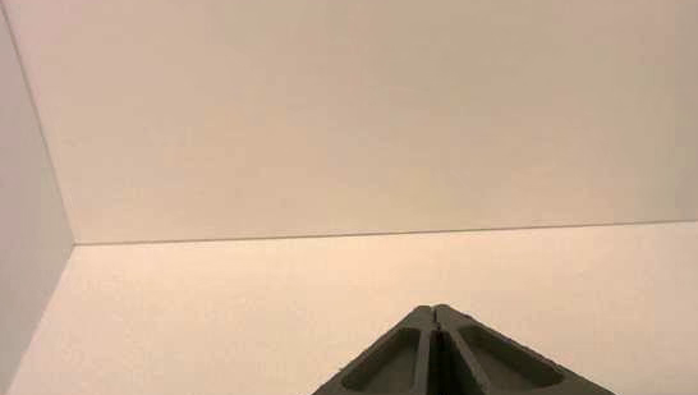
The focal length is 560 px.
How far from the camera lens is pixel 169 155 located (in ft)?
2.17

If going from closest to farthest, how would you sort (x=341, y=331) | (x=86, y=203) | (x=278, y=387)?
(x=278, y=387) → (x=341, y=331) → (x=86, y=203)

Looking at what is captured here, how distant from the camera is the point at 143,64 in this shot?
60.1 centimetres

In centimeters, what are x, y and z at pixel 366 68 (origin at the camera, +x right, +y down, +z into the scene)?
(2.1, -14.2, 62.3)

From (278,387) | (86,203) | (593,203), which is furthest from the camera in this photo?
(593,203)

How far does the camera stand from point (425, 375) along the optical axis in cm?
9.4

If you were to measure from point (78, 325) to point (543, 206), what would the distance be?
59.4 centimetres

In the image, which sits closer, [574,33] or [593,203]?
[574,33]

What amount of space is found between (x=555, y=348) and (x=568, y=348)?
15 mm

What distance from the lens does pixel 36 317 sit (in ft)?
2.01

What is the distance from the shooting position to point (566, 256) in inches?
28.53

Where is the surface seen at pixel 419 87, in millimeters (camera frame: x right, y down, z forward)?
(83, -126, 641)

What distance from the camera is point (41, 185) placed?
632 millimetres

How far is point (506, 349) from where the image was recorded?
10.0 centimetres

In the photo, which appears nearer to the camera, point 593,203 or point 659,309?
point 659,309

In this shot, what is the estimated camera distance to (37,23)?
0.57 metres

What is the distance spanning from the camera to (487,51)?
62.3cm

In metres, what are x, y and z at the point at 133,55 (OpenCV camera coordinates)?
(-0.218, -0.144, 0.596)

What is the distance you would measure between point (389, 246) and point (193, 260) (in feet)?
0.82

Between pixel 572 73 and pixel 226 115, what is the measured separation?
0.40m

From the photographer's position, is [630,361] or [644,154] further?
[644,154]

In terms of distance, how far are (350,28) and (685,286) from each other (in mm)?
531

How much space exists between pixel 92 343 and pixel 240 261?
18.8cm
